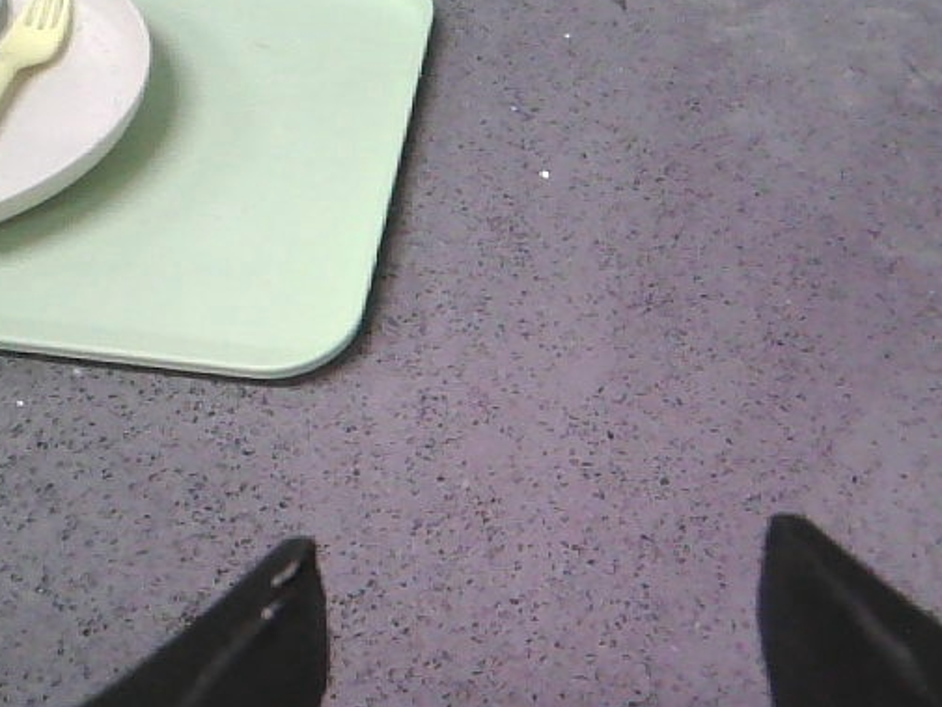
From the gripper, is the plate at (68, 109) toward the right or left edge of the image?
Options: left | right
left
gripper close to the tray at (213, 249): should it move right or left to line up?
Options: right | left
left
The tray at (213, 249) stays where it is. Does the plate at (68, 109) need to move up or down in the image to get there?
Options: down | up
down
